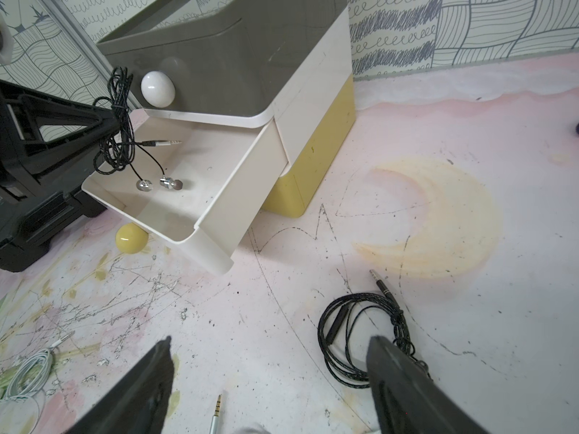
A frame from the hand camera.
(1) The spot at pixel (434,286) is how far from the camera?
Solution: 23.6 centimeters
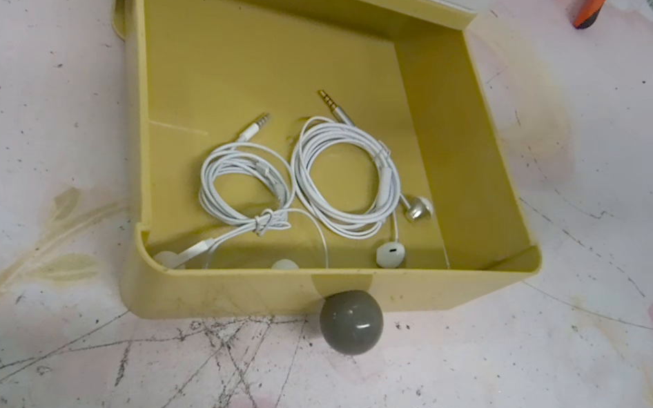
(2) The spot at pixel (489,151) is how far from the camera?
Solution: 28.4 centimeters
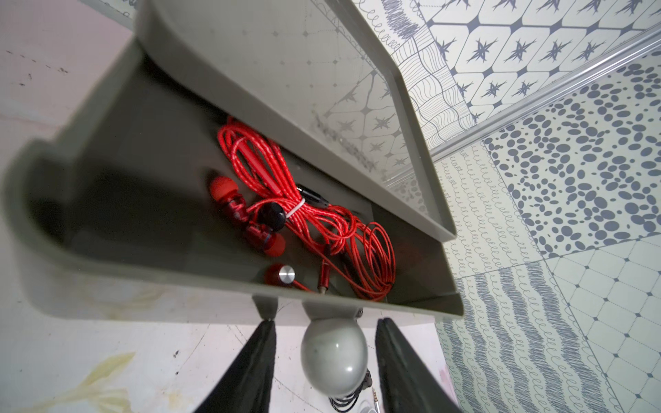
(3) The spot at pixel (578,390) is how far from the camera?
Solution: 45.9 centimeters
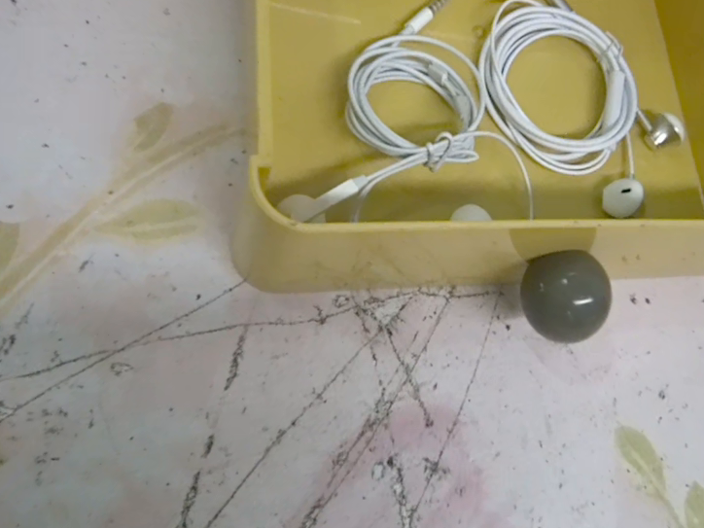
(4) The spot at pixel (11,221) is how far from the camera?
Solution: 20.3 centimeters
